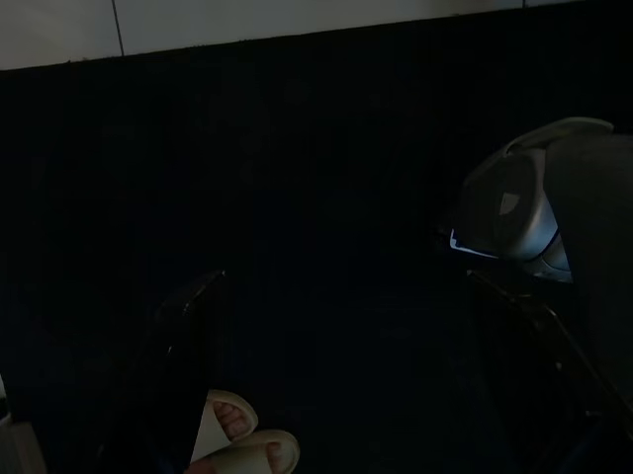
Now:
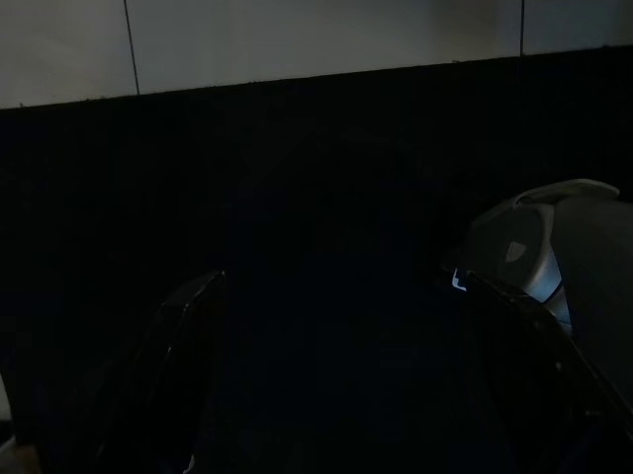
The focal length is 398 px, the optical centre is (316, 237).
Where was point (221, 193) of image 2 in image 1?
[210, 158]
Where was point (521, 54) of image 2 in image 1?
[524, 6]
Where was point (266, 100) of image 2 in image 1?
[255, 60]
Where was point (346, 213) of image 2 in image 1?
[340, 179]
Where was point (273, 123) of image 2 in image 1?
[263, 85]
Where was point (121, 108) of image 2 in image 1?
[105, 70]
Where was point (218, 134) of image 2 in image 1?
[205, 97]
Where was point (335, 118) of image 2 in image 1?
[328, 78]
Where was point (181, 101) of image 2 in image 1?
[167, 62]
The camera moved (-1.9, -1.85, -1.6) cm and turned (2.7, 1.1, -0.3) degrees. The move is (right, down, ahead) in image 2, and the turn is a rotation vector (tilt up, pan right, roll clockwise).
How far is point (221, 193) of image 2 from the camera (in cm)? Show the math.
Same point in image 1: (210, 158)
Lens distortion: small
Corrected for the turn = (210, 158) rotated by (-2.7, -1.1, 0.3) degrees = (203, 176)
Disparity in x = 203 − 221 = -18 px
Pixels from centre = 203 − 316 = -113 px
Depth = (focal length × move right − pixels from centre × move ahead) / disparity = (398 × (-1.9) − (-113) × (-1.6)) / (-18) = (-756.2 − 180.8) / (-18) = -937 / (-18) = 52.1 cm
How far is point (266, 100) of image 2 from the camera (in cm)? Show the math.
Same point in image 1: (255, 60)
Lens distortion: small
Corrected for the turn = (255, 60) rotated by (-2.7, -1.1, 0.3) degrees = (249, 81)
Disparity in y = 81 − 100 = -19 px
Pixels from centre = 81 − 237 = -156 px
Depth = (focal length × move down − pixels from centre × move ahead) / disparity = (398 × (-1.85) − (-156) × (-1.6)) / (-19) = (-736.3 − 249.6) / (-19) = -985.9 / (-19) = 51.9 cm
